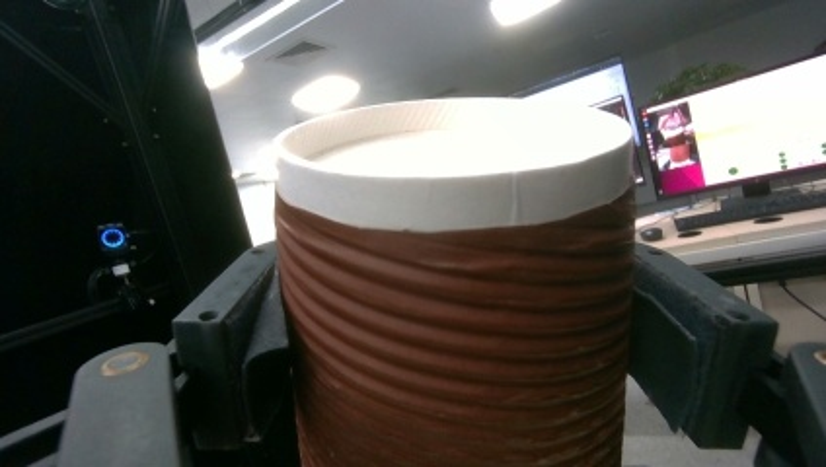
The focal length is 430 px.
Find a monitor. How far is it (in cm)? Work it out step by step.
Location: (735, 135)
Edges: (728, 85), (761, 193)
Size in pixels = sqrt((761 - 728)**2 + (193 - 85)**2) = 113 px
Physical size ~ 39.6 cm
Distance from the camera = focal length * physical size / size in pixels = 430 * 39.6 / 113 = 150.7 cm
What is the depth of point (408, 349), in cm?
6.2
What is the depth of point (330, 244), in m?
0.063
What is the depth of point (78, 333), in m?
1.211
